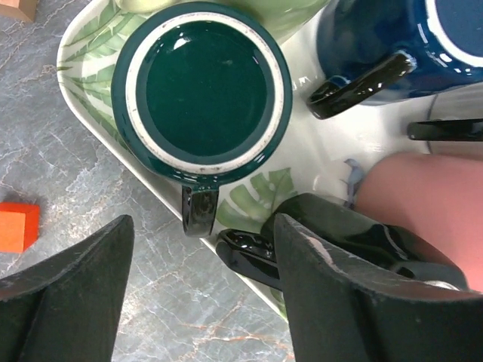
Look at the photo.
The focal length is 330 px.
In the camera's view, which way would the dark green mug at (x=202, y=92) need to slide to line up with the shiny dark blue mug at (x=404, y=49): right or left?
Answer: Right
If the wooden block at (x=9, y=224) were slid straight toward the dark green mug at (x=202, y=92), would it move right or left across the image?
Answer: Right
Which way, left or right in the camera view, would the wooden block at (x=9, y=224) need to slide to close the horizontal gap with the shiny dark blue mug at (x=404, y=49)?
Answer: Right
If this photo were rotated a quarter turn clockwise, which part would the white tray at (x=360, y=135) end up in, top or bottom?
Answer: Bottom
